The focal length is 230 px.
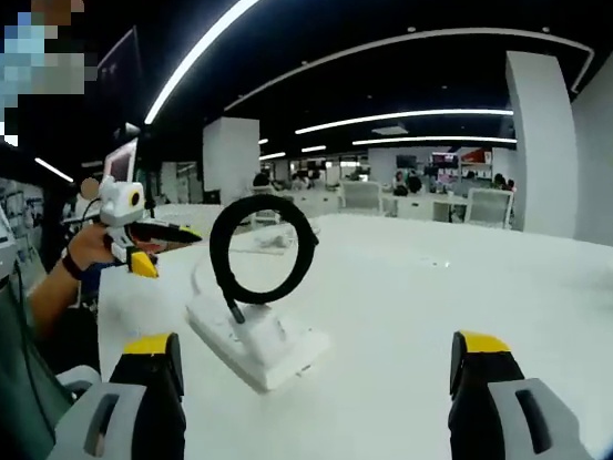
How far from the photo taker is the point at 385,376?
0.645 feet

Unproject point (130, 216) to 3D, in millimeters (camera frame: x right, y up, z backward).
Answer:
(-293, 24, -310)

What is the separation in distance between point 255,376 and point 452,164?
580.7 centimetres

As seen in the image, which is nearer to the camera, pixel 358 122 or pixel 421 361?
pixel 421 361

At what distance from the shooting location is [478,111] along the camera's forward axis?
3.188m

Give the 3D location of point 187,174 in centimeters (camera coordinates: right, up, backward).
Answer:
(-298.2, 139.6, -525.9)

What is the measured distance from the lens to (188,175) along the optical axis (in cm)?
525.1

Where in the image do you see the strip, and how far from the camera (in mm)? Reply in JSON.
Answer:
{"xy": [231, 345], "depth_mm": 231}

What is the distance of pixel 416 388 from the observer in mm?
172

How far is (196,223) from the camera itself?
2066 mm

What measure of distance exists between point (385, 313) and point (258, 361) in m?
0.206

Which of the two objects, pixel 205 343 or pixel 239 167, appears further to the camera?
pixel 239 167

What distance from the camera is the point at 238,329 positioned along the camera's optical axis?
0.589ft

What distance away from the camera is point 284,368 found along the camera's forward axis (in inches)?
8.04

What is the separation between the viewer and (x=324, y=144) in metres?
5.362

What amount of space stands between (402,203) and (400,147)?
3649 millimetres

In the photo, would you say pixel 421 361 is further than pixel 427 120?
No

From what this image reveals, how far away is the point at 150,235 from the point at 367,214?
233.0 centimetres
